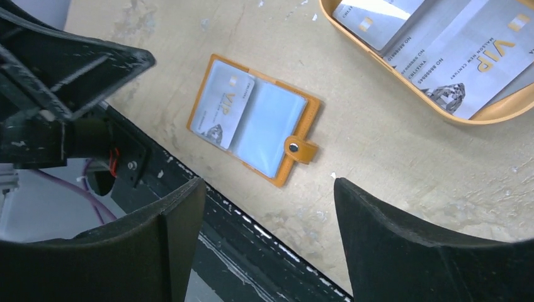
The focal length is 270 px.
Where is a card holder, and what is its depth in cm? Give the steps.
Pixel: (252, 116)
Edges: (239, 160), (274, 79)
Apparent span = sqrt((274 - 239)^2 + (160 - 79)^2) = 88 px
Real span: about 10.0 cm
Depth = focal length * real span / apparent span = 270 * 10.0 / 88 = 30.7 cm
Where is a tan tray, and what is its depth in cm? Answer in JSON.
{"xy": [517, 100], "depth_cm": 20.1}
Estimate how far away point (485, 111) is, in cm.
21.3
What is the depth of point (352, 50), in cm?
26.6
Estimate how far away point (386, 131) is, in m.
0.26
